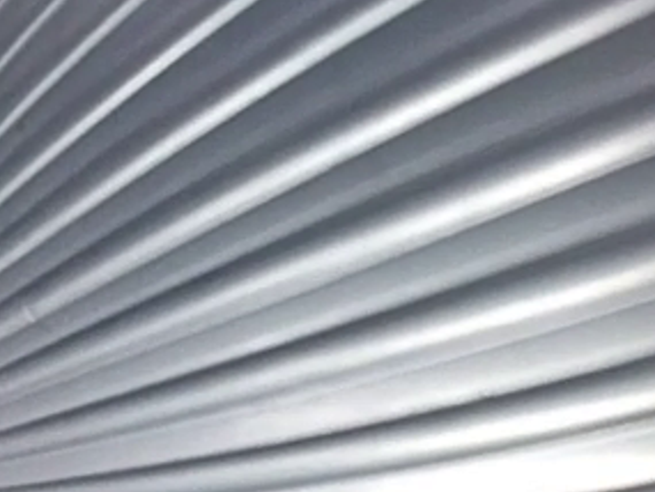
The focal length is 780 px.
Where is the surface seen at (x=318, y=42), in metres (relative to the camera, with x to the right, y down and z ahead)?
(-0.001, -0.010, 0.038)

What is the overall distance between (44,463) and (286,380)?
1.13 inches

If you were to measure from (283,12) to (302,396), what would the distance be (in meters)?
0.020

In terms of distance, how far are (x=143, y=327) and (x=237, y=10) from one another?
0.021m

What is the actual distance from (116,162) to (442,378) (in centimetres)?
2.6

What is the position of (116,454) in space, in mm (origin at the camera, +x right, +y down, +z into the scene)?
(-15, 14, 52)

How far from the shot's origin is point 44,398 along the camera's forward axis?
5.8 centimetres

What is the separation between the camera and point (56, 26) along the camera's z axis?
54 mm

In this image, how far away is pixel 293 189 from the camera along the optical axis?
0.134 ft

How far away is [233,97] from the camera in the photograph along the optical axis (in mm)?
43

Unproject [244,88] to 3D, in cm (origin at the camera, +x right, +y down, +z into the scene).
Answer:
(-0.5, -0.8, 4.2)

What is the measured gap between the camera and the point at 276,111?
0.041 metres

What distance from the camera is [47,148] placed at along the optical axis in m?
0.056

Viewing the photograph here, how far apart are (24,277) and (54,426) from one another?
12 mm

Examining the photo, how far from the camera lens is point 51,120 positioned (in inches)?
2.17

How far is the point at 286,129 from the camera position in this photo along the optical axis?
0.133 ft

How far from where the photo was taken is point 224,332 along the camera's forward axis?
4.6 cm
